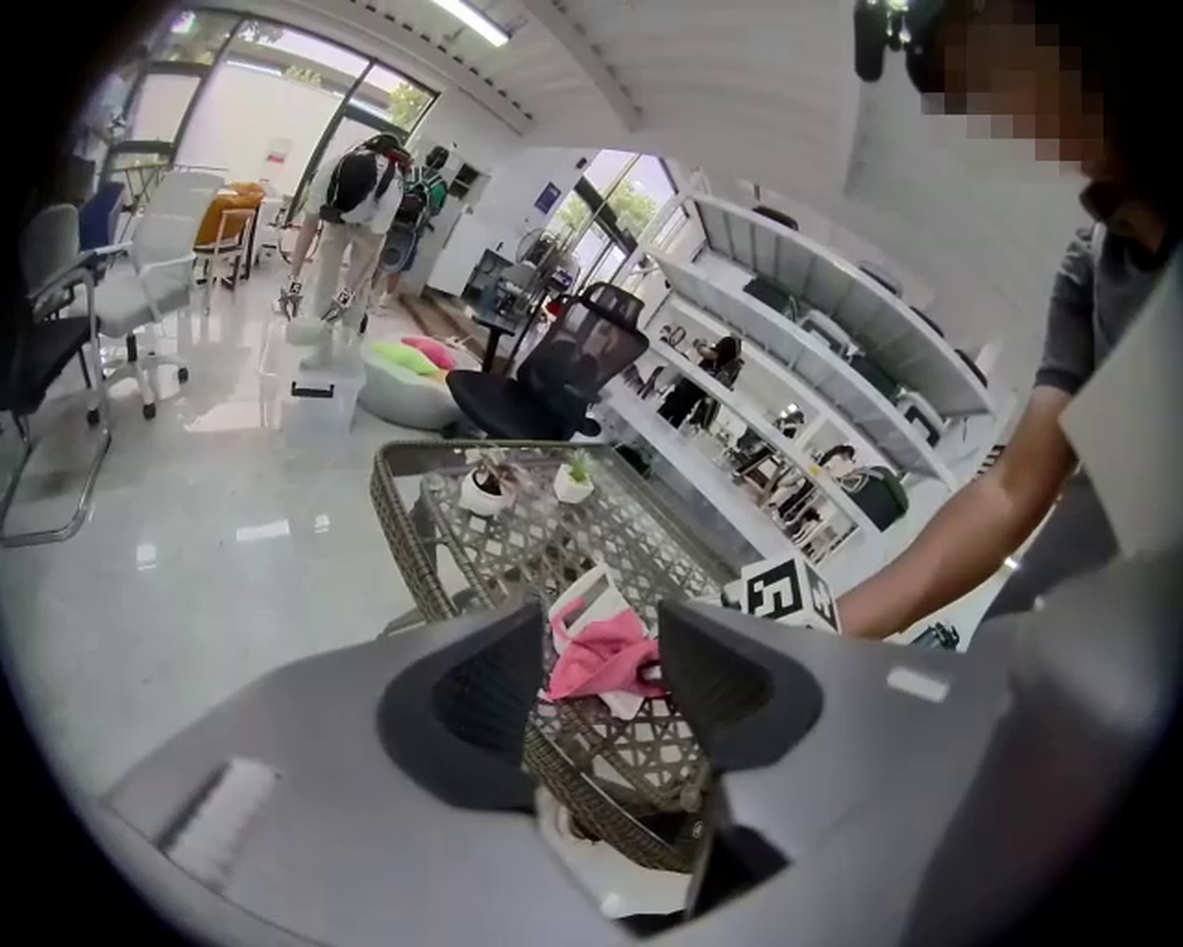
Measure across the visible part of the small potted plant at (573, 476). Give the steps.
True span: about 8.3 cm
Edges: (573, 455), (573, 504)
Apparent span = 504 - 455 = 49 px
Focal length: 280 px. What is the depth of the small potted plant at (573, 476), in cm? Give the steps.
Depth = focal length * true span / apparent span = 280 * 8.3 / 49 = 47.4 cm
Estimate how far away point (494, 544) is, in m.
0.335
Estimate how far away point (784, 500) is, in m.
3.434
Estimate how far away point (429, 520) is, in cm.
29.7
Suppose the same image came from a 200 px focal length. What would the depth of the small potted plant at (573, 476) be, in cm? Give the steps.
Depth = focal length * true span / apparent span = 200 * 8.3 / 49 = 33.9 cm
